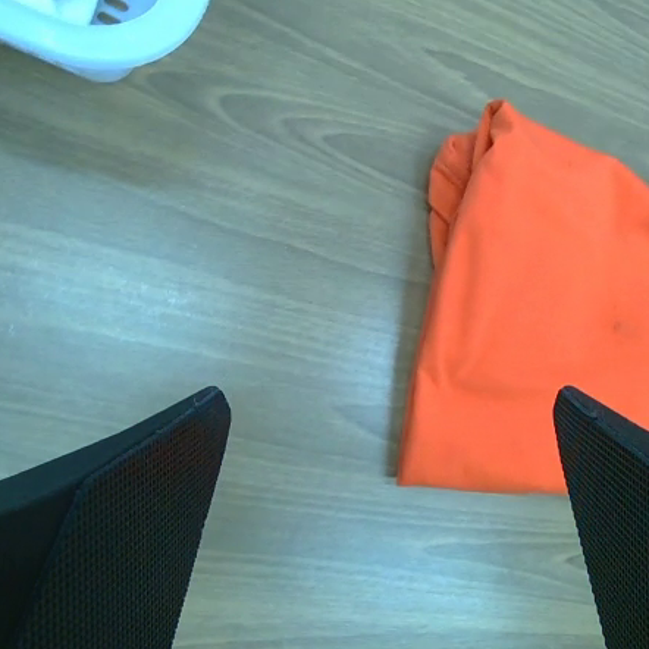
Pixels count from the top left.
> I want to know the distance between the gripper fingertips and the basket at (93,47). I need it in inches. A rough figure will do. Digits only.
6
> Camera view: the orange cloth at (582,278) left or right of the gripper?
right
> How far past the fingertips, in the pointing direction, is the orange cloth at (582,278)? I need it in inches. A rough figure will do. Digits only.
6
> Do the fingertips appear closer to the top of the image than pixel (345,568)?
yes
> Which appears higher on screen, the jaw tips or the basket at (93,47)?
the basket at (93,47)
